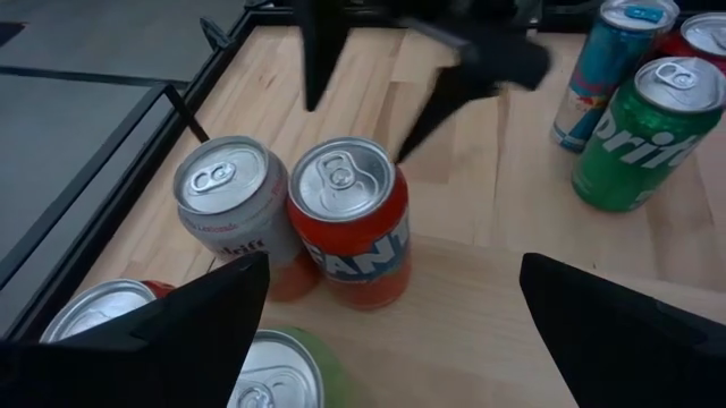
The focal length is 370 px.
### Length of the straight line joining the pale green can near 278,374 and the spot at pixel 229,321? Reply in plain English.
Taking depth into account, the pale green can near 278,374 and the spot at pixel 229,321 are 6 centimetres apart.

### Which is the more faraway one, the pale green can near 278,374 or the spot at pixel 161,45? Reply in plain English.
Of the two, the pale green can near 278,374 and the spot at pixel 161,45, the farther is the spot at pixel 161,45.

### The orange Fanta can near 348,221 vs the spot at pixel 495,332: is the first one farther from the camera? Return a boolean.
false

